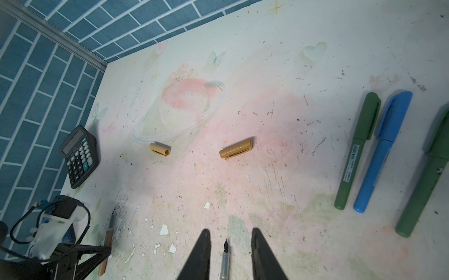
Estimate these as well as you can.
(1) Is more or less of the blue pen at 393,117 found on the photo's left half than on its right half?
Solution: less
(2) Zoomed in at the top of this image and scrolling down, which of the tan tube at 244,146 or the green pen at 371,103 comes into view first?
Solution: the green pen
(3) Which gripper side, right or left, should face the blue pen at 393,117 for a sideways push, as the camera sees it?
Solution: right
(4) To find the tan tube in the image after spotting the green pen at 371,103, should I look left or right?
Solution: left
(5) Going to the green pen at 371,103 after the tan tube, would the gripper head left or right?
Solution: right
